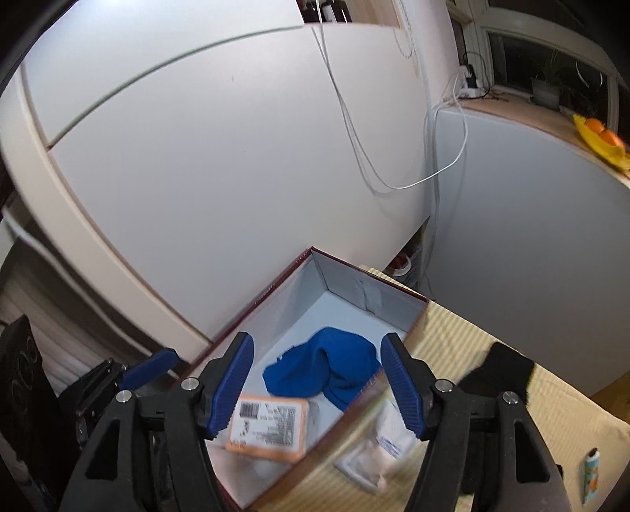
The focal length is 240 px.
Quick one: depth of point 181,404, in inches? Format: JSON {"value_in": 2.5}
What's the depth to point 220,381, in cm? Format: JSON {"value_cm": 7.8}
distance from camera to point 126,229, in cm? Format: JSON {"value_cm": 17.0}
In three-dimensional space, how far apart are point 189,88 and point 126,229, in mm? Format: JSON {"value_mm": 142}
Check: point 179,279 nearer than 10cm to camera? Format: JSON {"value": false}
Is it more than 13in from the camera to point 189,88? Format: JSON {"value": false}
